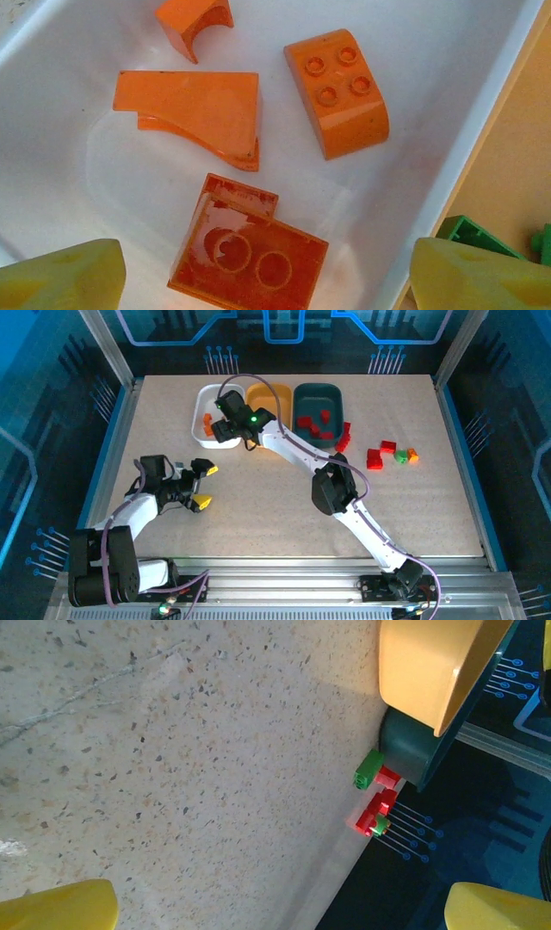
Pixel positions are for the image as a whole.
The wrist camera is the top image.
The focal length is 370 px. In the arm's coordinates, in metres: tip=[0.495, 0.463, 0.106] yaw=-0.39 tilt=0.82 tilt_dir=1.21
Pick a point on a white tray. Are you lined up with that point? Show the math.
White tray: at (60, 20)
Spot straight below the gripper: (269, 257)
Offset right in the picture ≈ -0.085 m
Offset up in the picture ≈ 0.091 m
Picture right, in the arm's axes = (cos(yaw), sin(yaw)) = (cos(-0.39), sin(-0.39)) = (0.925, -0.380)
Picture up, in the arm's axes = (-sin(yaw), cos(yaw)) = (0.380, 0.925)
Move = offset right · picture right + offset up · picture up = -0.085 · (0.925, -0.380) + 0.091 · (0.380, 0.925) = (-0.044, 0.116) m
New position = tip + move = (0.495, 0.463) + (-0.044, 0.116) = (0.451, 0.579) m
Length of the move = √((-0.044)² + 0.116²) = 0.124 m
Lined up (within 0.02 m)? 0.124 ≥ 0.02, so no
